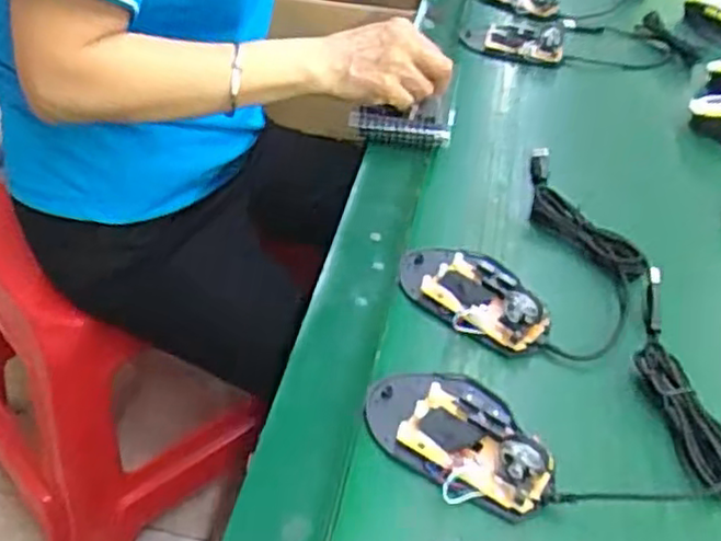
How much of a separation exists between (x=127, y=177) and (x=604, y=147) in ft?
1.489

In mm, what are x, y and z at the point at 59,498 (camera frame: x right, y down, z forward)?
(-370, 281, 932)

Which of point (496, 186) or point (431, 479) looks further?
point (496, 186)

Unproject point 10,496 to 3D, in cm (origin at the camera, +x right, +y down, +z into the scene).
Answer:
(-52.0, 33.6, 112.6)

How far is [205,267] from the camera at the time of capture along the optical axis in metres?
0.828

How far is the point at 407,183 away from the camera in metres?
0.596

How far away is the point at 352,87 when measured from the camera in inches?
24.91

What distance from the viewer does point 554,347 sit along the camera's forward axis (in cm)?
47.8

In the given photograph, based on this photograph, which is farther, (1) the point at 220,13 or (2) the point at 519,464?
(1) the point at 220,13

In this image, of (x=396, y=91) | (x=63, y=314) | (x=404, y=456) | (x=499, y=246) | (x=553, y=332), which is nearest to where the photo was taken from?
(x=404, y=456)

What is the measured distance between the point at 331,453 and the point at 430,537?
2.69 inches

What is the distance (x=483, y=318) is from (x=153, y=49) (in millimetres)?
330

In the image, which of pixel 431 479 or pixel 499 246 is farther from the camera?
pixel 499 246

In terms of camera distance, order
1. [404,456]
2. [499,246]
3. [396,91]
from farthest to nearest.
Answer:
[396,91] → [499,246] → [404,456]

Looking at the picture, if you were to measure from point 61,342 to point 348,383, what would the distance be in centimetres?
49.7

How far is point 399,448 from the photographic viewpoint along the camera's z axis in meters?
0.413

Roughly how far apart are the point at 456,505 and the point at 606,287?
203mm

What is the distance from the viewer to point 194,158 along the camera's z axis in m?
0.755

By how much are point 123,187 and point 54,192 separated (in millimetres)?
66

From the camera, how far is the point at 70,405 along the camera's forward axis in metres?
0.872

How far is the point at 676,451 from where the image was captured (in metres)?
0.422

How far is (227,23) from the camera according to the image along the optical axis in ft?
2.402

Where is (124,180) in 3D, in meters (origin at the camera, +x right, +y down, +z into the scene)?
(-0.226, -0.086, 0.725)
